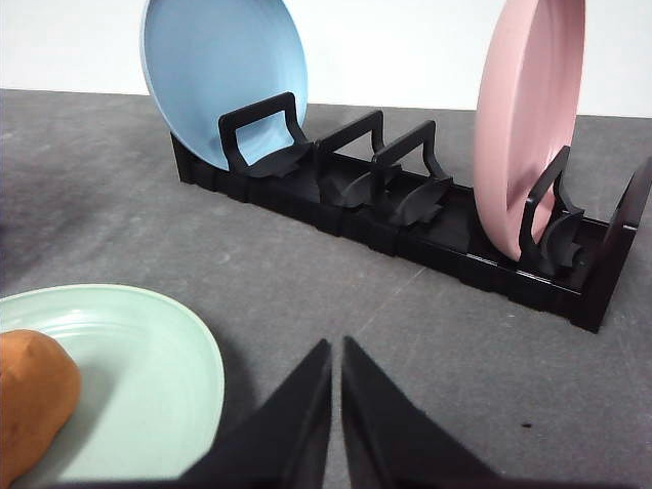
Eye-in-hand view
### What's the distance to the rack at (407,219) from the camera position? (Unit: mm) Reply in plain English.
379 millimeters or so.

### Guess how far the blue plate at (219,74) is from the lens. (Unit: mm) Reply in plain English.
It's roughly 467 millimeters from the lens.

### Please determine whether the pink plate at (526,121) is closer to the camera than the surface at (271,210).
Yes.

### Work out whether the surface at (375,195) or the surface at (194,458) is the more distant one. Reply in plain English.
The surface at (375,195) is further away.

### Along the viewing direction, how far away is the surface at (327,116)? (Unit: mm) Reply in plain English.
663 millimeters.

